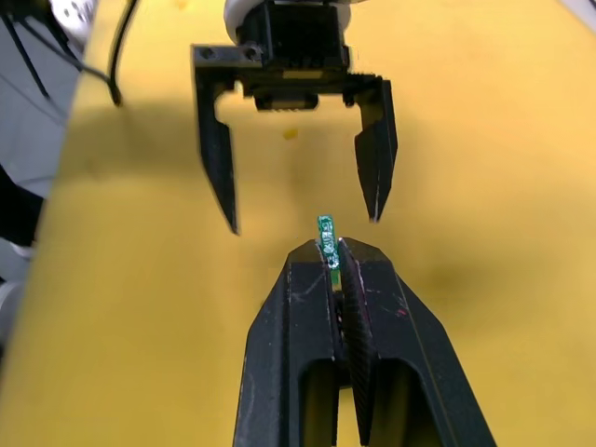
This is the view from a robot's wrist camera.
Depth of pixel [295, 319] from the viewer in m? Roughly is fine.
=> ~0.06 meters
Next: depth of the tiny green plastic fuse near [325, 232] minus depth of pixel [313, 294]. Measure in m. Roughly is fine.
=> ~0.04 meters
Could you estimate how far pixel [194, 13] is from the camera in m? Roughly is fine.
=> ~0.39 meters
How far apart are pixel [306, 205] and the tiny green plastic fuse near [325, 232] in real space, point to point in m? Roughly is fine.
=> ~0.13 meters
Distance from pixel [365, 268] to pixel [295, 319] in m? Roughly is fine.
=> ~0.02 meters
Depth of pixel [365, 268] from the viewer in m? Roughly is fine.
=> ~0.08 meters
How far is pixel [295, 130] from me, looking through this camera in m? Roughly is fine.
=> ~0.27 meters
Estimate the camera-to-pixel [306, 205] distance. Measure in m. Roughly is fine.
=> ~0.24 meters
